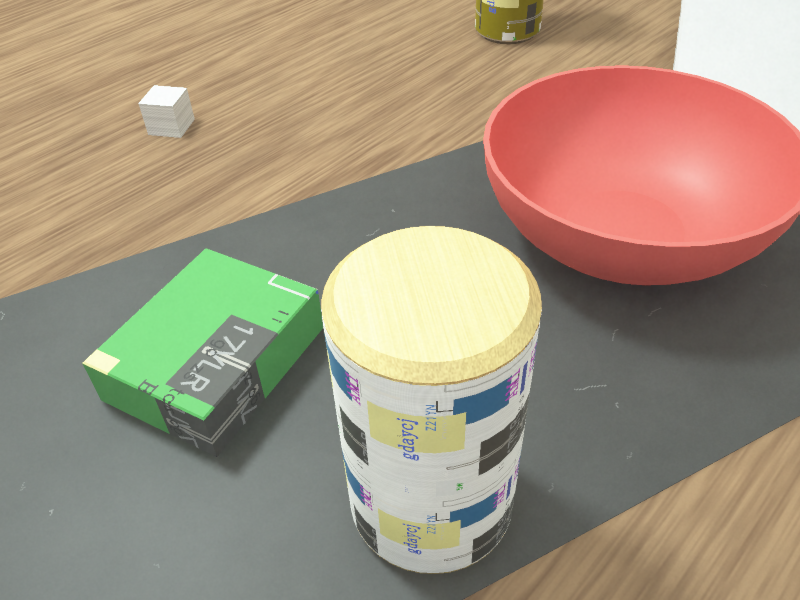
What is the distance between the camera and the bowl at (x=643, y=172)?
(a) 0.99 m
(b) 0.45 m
b
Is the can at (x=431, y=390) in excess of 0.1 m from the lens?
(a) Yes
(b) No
a
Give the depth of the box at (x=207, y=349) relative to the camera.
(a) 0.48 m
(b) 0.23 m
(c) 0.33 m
c
